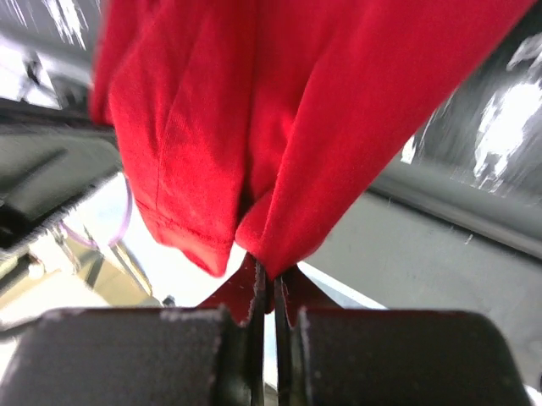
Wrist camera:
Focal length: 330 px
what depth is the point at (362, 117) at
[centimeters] That's 12.3 centimeters.
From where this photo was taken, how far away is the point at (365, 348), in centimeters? It's roughly 3.2 centimeters from the lens.
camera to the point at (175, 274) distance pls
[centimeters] Estimated at 62.6 centimeters.
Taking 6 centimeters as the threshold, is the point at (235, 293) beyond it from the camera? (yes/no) Yes.
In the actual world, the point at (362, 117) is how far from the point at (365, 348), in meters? The distance is about 0.105 meters.
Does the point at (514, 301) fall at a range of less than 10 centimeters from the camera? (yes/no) No.
